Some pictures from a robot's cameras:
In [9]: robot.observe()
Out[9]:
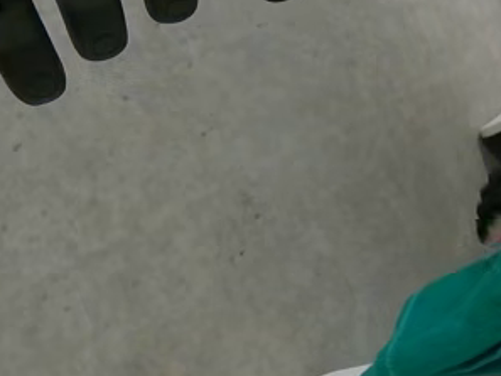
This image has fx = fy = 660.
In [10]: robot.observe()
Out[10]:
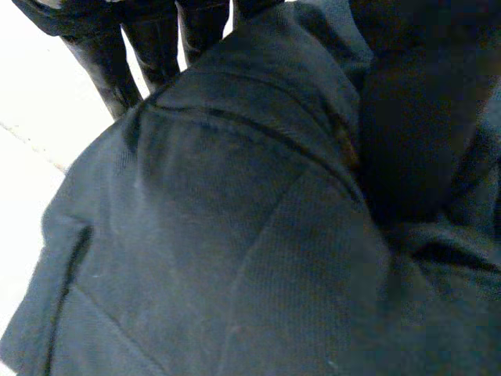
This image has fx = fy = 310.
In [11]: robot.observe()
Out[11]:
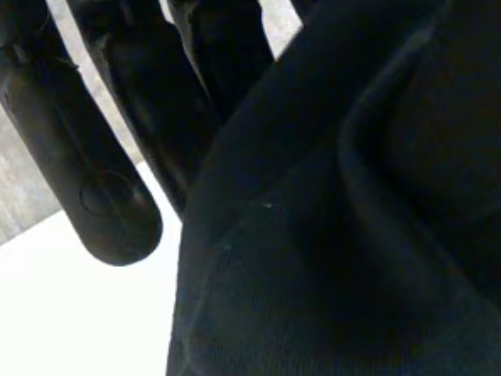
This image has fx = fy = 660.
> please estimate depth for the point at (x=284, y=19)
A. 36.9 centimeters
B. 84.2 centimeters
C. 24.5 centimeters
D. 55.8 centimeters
B. 84.2 centimeters
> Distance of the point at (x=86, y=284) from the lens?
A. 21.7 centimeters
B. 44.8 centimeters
B. 44.8 centimeters
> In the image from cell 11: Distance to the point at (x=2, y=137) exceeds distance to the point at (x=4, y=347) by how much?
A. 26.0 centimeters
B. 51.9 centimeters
A. 26.0 centimeters
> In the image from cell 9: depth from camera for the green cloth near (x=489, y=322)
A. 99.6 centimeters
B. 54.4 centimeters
B. 54.4 centimeters
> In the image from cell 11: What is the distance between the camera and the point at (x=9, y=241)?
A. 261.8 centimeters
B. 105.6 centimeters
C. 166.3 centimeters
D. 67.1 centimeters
D. 67.1 centimeters
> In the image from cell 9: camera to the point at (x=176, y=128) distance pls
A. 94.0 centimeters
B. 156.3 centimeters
A. 94.0 centimeters
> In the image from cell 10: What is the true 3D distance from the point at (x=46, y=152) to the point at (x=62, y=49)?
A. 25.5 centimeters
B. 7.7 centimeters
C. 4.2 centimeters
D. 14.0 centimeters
D. 14.0 centimeters
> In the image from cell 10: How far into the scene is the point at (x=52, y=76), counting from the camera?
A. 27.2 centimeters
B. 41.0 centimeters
B. 41.0 centimeters
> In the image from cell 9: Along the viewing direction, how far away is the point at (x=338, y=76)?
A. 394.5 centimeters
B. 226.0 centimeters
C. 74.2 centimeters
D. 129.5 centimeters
D. 129.5 centimeters
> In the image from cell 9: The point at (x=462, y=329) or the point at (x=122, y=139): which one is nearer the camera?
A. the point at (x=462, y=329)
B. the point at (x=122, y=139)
A. the point at (x=462, y=329)
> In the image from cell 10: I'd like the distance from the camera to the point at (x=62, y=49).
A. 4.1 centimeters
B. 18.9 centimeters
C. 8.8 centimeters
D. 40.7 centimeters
D. 40.7 centimeters
